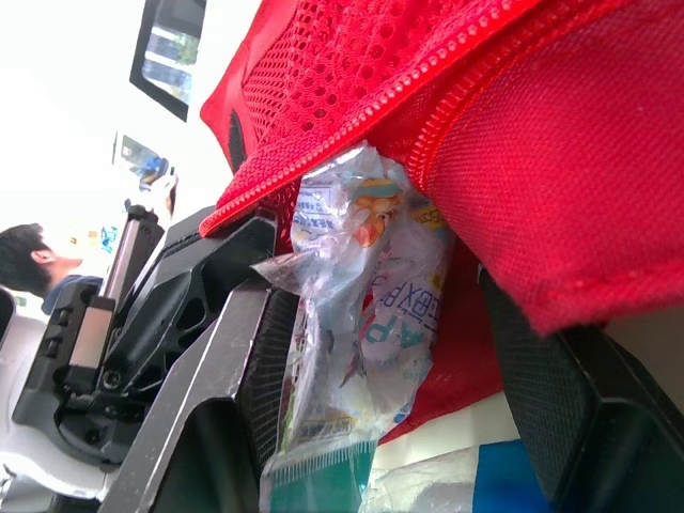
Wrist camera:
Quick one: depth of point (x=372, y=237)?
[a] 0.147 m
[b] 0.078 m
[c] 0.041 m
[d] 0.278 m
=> b
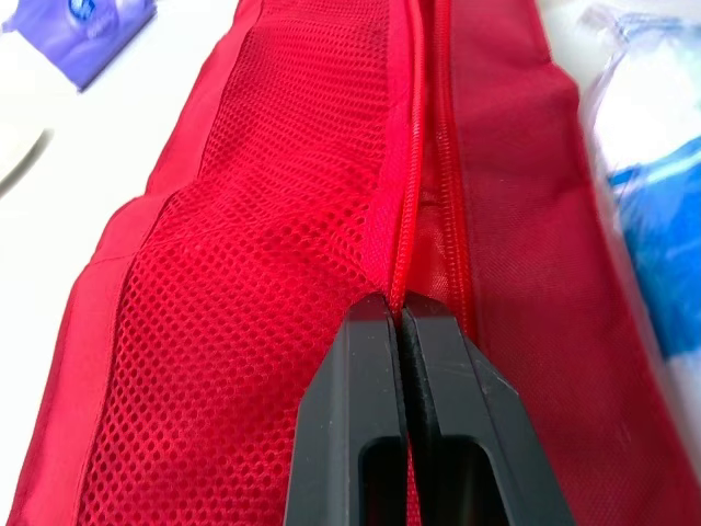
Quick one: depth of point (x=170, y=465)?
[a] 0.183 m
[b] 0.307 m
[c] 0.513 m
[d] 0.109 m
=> d
